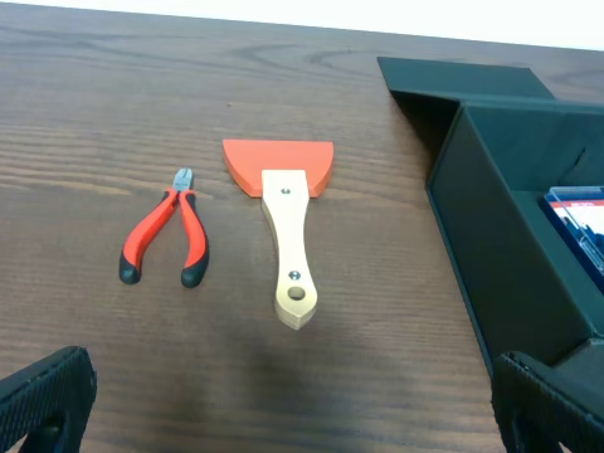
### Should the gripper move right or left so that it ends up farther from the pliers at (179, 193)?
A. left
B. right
B.

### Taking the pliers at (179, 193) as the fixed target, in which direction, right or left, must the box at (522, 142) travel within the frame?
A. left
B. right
A.

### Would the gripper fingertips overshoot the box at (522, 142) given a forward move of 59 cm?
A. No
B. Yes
B.

